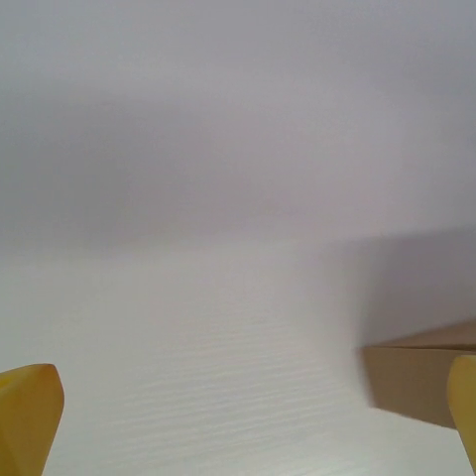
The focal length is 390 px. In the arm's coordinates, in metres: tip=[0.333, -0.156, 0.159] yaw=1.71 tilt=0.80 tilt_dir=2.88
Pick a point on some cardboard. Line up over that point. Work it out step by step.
Cardboard: pixel (407, 369)
Spot straight below the gripper: (151, 359)
Gap right in the picture ≈ 0.148 m
Gap up in the picture ≈ -0.006 m
Picture right, in the arm's axes = (cos(yaw), sin(yaw)) = (cos(1.71), sin(1.71)) = (-0.139, 0.990)
Picture up, in the arm's axes = (-sin(yaw), cos(yaw)) = (-0.990, -0.139)
Move = gap right * picture right + gap up * picture up = 0.148 * (-0.139, 0.990) + (-0.006) * (-0.990, -0.139) = (-0.015, 0.147) m
New position = tip + move = (0.333, -0.156) + (-0.015, 0.147) = (0.318, -0.009) m
Distance to move = sqrt((-0.015)^2 + 0.147^2) = 0.148 m
Lined up before the move (within 0.02 m)? 0.148 >= 0.02, so no
